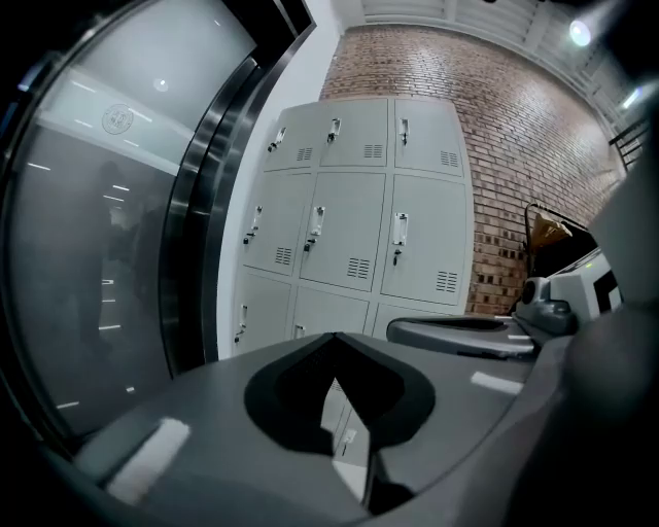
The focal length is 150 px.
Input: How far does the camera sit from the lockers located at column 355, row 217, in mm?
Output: 516
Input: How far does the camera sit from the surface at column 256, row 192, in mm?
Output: 644
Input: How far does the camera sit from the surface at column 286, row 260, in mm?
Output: 580
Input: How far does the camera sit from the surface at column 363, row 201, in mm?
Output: 511
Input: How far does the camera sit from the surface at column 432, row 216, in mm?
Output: 445
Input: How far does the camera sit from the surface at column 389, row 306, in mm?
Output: 470
